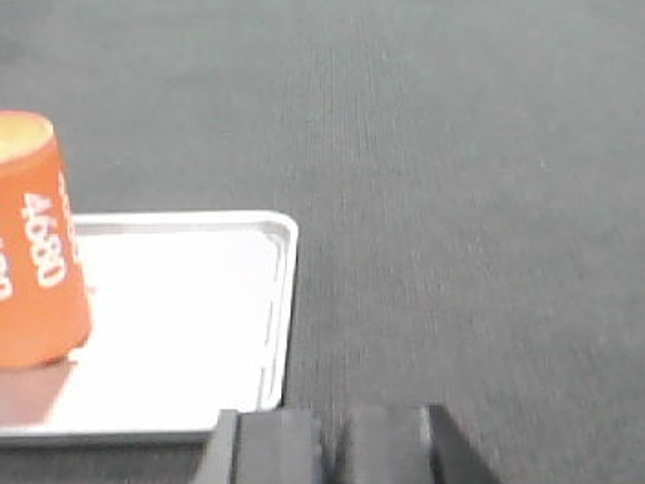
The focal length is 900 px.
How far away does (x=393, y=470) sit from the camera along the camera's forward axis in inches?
4.01

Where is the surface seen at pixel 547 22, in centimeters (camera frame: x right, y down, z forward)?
(16.8, -16.4, 67.4)

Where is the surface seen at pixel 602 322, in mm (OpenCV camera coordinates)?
(108, 31, 352)

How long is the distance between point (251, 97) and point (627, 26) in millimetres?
291

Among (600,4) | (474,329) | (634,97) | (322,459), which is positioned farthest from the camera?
(600,4)

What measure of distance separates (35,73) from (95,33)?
8.9 cm

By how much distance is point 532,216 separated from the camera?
0.43 m

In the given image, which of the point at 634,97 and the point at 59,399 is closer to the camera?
the point at 59,399

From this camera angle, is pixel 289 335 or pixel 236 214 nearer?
pixel 289 335

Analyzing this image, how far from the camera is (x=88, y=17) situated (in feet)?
2.36

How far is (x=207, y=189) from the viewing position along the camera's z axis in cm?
46.1

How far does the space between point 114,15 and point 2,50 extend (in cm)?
10.3

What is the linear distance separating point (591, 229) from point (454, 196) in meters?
0.07

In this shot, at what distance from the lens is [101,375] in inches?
12.99

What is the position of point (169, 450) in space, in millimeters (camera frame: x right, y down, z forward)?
(-50, 68, 297)

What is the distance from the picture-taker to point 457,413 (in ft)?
1.01

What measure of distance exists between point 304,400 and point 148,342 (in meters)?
0.07

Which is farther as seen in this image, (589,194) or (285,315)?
(589,194)

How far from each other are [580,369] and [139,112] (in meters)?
0.33

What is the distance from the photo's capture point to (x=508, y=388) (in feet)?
1.05

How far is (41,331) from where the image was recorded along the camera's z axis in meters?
0.33

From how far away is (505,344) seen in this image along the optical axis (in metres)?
0.34

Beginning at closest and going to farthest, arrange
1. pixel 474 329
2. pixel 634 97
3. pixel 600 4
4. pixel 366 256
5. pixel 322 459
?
pixel 322 459, pixel 474 329, pixel 366 256, pixel 634 97, pixel 600 4
